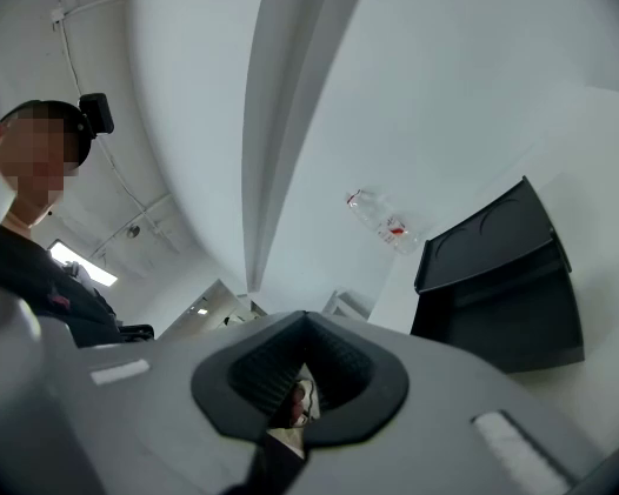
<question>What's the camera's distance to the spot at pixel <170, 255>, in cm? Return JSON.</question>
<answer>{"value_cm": 244}</answer>
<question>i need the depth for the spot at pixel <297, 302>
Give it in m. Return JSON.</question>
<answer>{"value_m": 2.11}</answer>
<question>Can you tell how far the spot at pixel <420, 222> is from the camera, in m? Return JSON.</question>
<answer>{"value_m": 0.55}</answer>
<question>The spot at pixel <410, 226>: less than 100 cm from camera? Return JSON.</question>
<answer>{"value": true}</answer>
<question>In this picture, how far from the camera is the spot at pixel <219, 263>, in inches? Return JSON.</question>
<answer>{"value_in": 106}</answer>
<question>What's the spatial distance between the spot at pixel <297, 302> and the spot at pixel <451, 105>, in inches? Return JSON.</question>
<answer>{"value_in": 84}</answer>
